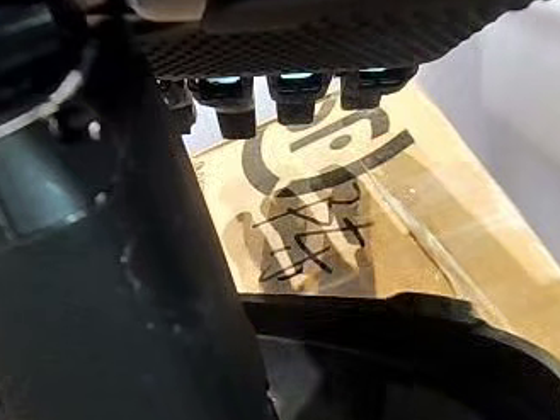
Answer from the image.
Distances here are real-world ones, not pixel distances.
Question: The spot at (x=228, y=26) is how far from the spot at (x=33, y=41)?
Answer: 2.4 cm

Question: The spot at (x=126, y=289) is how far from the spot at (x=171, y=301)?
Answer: 0.6 cm

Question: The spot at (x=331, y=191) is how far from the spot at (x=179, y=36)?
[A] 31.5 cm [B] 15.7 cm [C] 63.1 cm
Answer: B

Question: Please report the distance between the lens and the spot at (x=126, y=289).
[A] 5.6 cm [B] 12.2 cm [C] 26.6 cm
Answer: A

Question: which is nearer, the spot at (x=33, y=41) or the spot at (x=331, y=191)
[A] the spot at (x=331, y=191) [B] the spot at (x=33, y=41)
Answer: B

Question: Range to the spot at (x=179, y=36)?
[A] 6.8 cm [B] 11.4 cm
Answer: A

